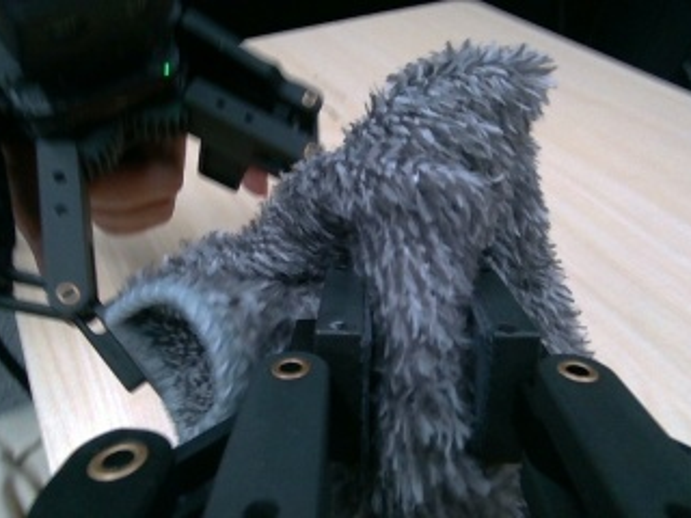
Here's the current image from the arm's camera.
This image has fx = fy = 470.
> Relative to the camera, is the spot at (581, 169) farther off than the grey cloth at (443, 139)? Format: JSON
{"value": true}
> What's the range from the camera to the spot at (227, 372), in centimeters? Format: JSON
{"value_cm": 8.9}
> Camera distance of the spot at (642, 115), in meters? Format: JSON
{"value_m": 0.431}
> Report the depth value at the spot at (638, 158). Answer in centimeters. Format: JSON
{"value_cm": 38.0}
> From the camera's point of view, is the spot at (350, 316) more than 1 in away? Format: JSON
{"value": true}
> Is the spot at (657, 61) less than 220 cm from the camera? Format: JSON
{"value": true}
